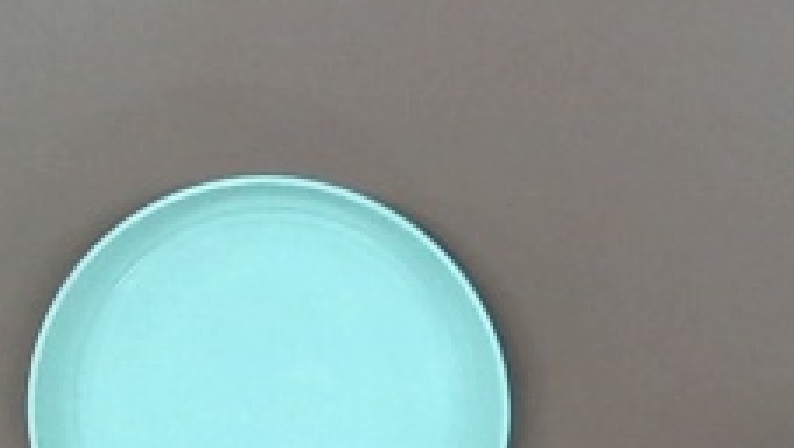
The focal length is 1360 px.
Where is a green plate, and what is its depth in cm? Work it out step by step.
Pixel: (267, 372)
Opposite edges: (29, 409), (508, 409)
Size in pixels = 508 - 29 = 479 px
Actual size ~ 19.9 cm
Distance = focal length * actual size / size in pixels = 1360 * 19.9 / 479 = 56.5 cm
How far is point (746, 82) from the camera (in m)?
0.56
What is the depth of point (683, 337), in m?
0.58
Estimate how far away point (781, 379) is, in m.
0.58
